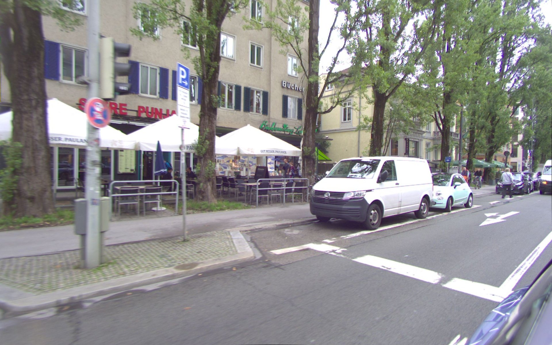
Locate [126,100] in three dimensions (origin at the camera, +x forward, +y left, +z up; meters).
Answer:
(14.59, 7.46, 3.37)

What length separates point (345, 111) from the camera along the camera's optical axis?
35203mm

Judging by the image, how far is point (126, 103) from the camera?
1348 cm

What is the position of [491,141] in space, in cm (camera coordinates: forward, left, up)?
(3286, -2525, 307)

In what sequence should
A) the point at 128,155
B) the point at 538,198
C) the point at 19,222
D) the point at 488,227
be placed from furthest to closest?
the point at 538,198
the point at 128,155
the point at 488,227
the point at 19,222

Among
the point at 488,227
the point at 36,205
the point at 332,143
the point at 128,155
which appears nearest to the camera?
the point at 36,205

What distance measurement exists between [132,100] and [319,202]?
11.8 metres

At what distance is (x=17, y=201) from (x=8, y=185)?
417 mm

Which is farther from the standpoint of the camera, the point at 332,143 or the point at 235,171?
the point at 332,143

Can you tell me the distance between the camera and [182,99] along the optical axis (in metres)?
5.60

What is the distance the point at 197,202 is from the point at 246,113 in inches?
412

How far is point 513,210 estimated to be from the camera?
10.9 metres

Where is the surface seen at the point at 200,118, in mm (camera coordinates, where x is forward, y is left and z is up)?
(10230, 2572, 1757)

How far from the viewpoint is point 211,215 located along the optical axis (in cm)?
852

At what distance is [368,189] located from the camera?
285 inches

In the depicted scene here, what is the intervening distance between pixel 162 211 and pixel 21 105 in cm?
415

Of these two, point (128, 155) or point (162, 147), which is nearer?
point (162, 147)

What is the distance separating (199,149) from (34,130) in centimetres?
447

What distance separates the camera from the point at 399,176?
8258 millimetres

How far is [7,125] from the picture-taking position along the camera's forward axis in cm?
741

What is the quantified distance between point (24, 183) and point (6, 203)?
65cm

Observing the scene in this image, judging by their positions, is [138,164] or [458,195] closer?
[458,195]

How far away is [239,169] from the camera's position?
18707 mm
